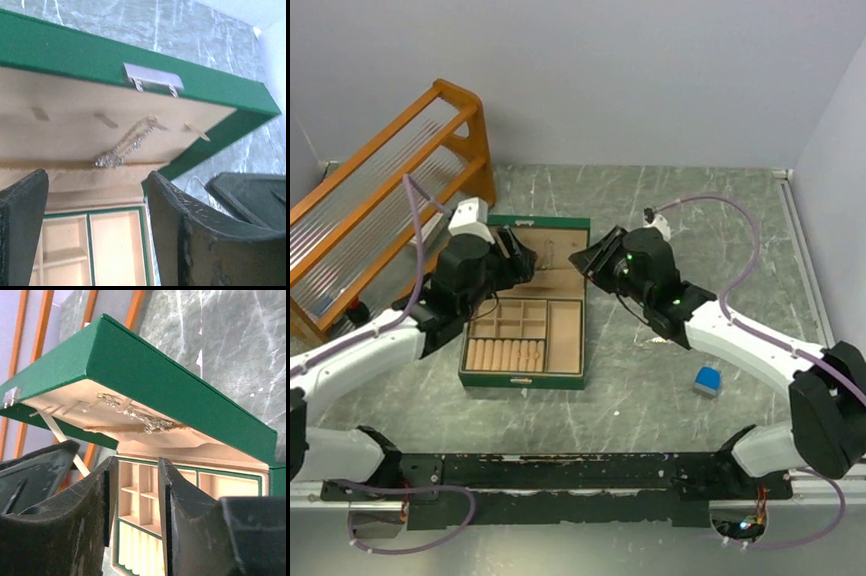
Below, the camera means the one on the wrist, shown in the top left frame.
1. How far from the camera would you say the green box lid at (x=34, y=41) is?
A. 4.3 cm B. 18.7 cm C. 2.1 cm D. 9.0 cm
D
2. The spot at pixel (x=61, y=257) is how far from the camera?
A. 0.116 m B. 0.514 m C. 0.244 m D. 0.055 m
C
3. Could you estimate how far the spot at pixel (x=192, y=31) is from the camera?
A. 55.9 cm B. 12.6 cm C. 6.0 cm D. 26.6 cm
A
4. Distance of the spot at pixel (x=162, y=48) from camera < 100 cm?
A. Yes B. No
A
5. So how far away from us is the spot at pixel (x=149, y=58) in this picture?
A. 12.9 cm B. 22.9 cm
A
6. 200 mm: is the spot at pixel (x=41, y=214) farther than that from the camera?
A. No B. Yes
A
